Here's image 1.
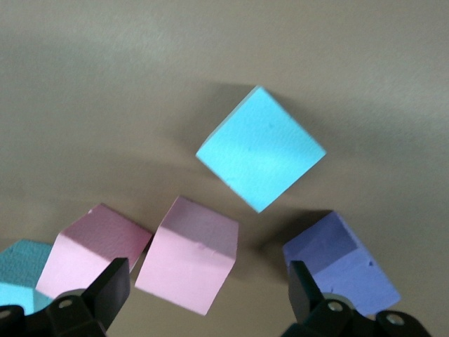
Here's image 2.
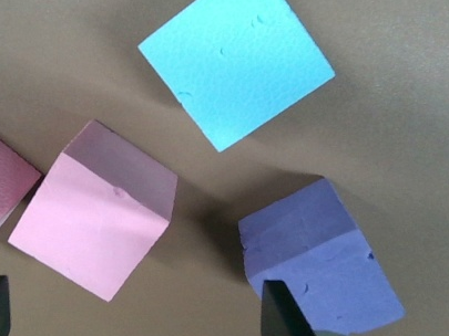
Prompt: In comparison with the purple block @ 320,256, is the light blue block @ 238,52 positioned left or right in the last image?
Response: left

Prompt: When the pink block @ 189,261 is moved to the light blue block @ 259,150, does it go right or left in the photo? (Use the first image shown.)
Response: right

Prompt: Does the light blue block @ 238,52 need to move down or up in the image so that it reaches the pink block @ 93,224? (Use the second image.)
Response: down

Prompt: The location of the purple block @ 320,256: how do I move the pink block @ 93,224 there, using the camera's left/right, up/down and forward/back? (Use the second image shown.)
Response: 111 millimetres to the right, 16 millimetres down, 1 millimetre back

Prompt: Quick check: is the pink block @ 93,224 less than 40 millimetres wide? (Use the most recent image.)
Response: no

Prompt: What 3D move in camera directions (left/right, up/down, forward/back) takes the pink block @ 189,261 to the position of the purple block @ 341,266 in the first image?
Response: 113 millimetres to the right, 3 millimetres down, 4 millimetres back

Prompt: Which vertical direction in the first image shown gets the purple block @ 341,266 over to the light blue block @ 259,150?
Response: up

